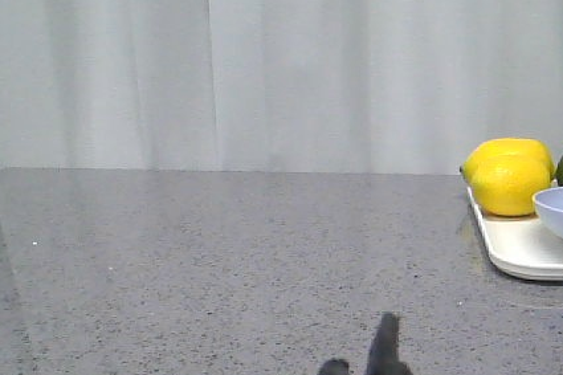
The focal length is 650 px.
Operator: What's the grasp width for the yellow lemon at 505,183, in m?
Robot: 0.070 m
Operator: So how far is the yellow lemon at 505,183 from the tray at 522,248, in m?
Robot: 0.080 m
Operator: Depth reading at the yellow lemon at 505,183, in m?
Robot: 0.567 m
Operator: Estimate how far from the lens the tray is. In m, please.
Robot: 0.512 m
